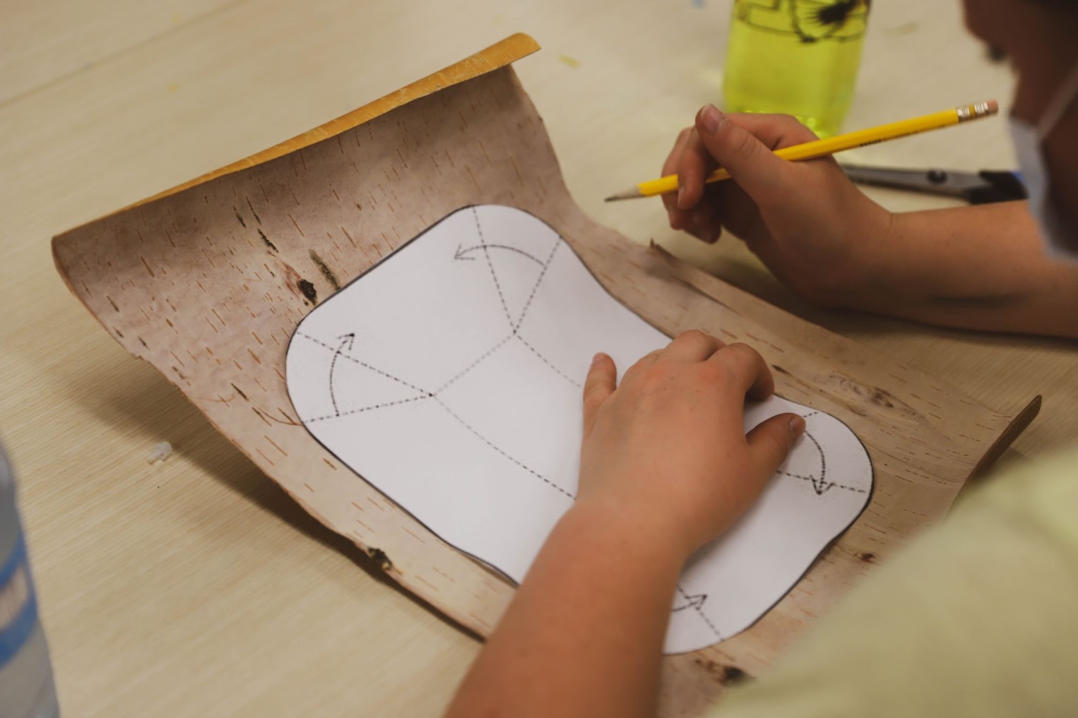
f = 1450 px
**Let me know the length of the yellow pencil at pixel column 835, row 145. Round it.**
I'd say 17 centimeters.

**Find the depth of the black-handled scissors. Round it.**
That's 71 centimeters.

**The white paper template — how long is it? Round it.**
That's around 22 centimeters.

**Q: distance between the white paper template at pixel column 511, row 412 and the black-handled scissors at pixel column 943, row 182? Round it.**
It's about 26 centimeters.

